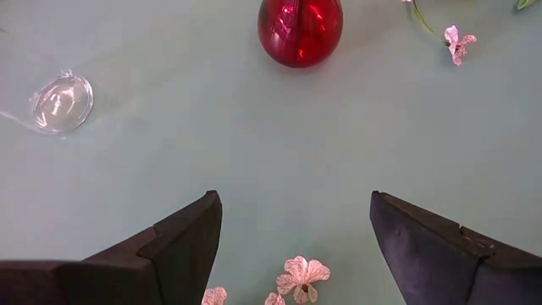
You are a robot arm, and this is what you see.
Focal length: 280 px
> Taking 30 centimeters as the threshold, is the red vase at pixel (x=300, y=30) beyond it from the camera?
no
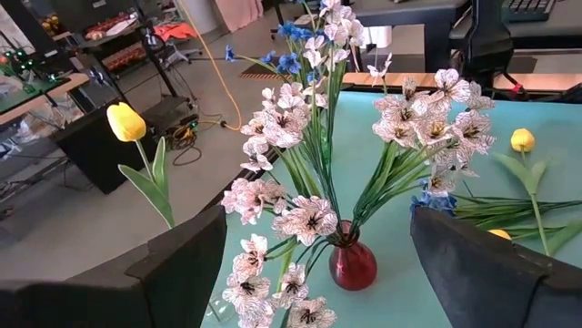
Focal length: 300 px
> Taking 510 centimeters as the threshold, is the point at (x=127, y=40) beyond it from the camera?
no
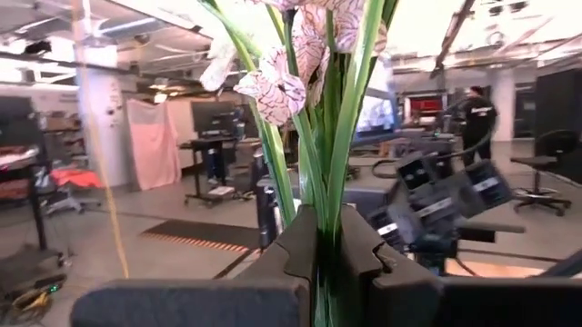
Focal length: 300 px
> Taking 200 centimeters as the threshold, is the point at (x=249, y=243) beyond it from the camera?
yes
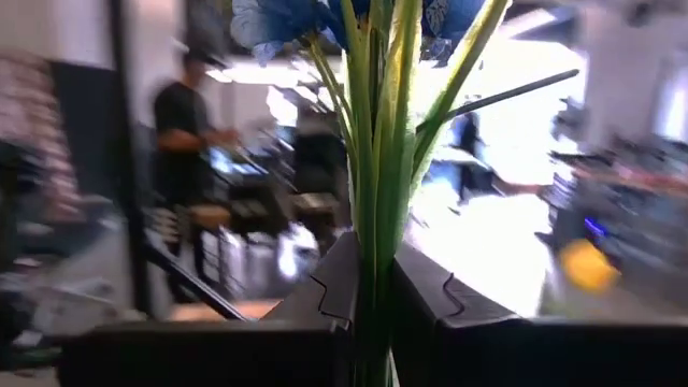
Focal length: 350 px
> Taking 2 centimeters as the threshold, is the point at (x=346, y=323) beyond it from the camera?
yes
